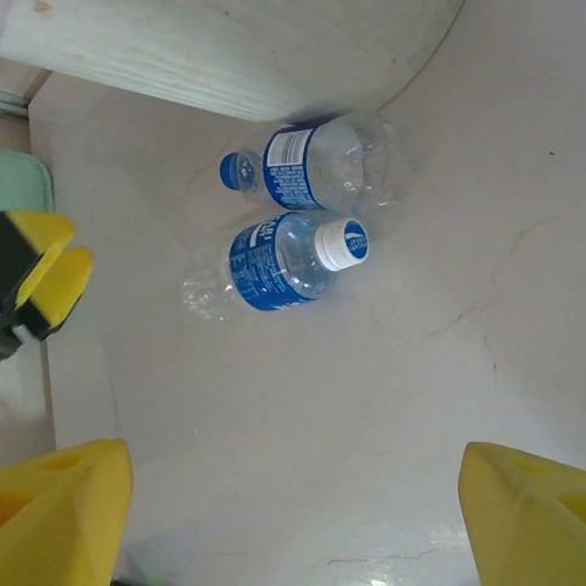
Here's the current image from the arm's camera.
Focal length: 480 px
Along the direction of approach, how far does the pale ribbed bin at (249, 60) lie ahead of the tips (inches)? 8
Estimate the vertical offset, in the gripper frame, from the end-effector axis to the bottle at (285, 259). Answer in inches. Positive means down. 2
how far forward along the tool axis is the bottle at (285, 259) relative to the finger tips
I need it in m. 0.22
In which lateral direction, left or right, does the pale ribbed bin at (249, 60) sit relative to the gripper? left
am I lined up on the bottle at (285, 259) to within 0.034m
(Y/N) N.
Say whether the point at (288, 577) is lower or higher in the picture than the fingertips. Lower.
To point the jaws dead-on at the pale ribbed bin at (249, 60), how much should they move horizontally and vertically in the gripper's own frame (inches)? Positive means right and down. (-1, -3)
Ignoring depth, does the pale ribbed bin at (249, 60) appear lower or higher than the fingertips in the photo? Higher.
